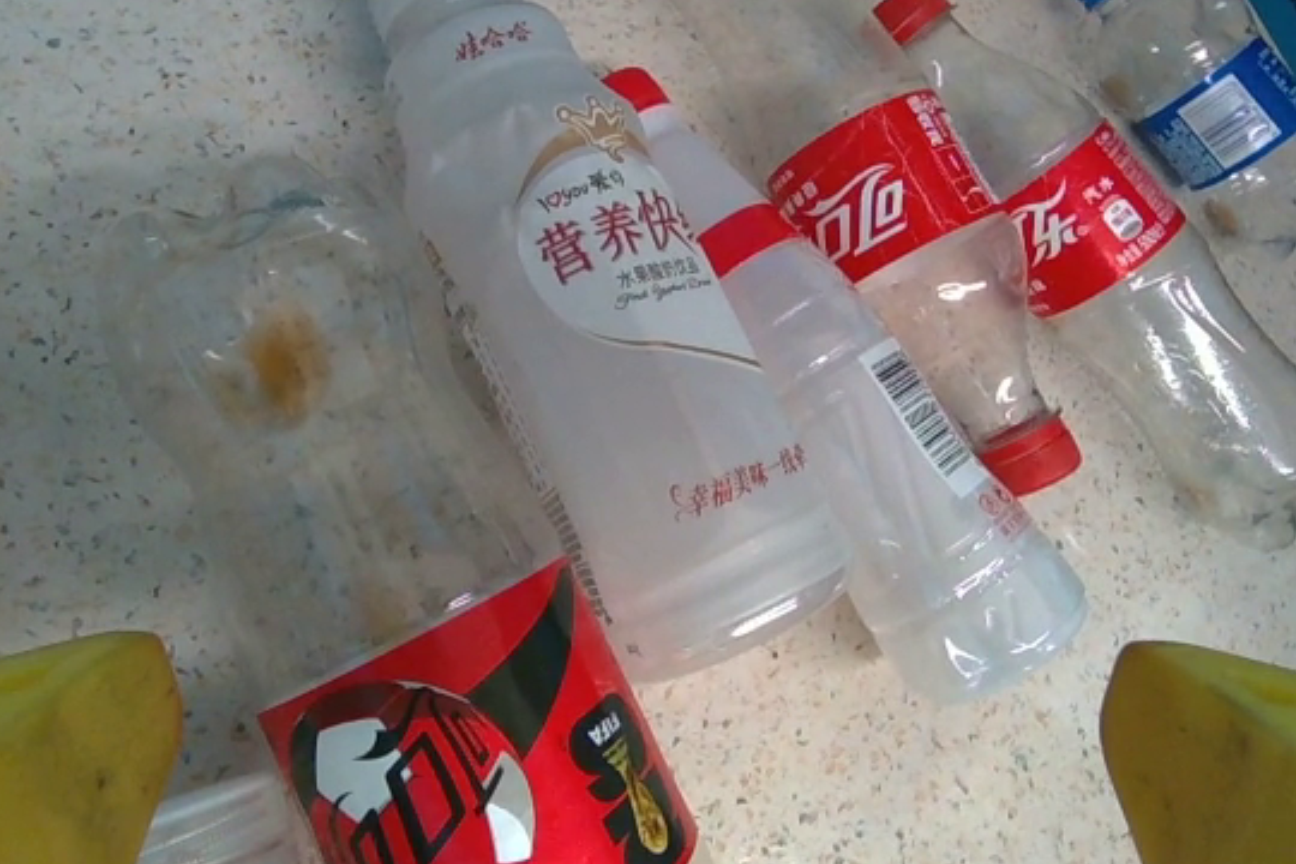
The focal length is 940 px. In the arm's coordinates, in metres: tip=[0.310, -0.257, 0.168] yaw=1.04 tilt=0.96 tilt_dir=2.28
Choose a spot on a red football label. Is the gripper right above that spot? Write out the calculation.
Red football label: at (476, 774)
Spot straight below the gripper: (431, 715)
Offset right in the image ≈ 0.009 m
Offset up in the image ≈ -0.009 m
Image right, in the arm's axes = (cos(yaw), sin(yaw)) = (cos(1.04), sin(1.04)) = (0.506, 0.862)
Image up, in the arm's axes = (-sin(yaw), cos(yaw)) = (-0.862, 0.506)
Move = offset right × image right + offset up × image up = 0.009 × (0.506, 0.862) + (-0.009) × (-0.862, 0.506) = (0.012, 0.003) m
New position = tip + move = (0.310, -0.257) + (0.012, 0.003) = (0.322, -0.254) m
Length of the move = √(0.012² + 0.003²) = 0.012 m
Lined up (within 0.02 m)? 0.012 < 0.02, so yes
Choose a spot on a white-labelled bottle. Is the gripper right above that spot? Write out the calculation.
White-labelled bottle: at (553, 222)
Spot straight below the gripper: (431, 715)
Offset right in the image ≈ 0.018 m
Offset up in the image ≈ 0.107 m
Image right, in the arm's axes = (cos(yaw), sin(yaw)) = (cos(1.04), sin(1.04)) = (0.506, 0.862)
Image up, in the arm's axes = (-sin(yaw), cos(yaw)) = (-0.862, 0.506)
Move = offset right × image right + offset up × image up = 0.018 × (0.506, 0.862) + 0.107 × (-0.862, 0.506) = (-0.083, 0.070) m
New position = tip + move = (0.310, -0.257) + (-0.083, 0.070) = (0.227, -0.187) m
Length of the move = √((-0.083)² + 0.070²) = 0.109 m
Lined up (within 0.02 m)? 0.109 ≥ 0.02, so no
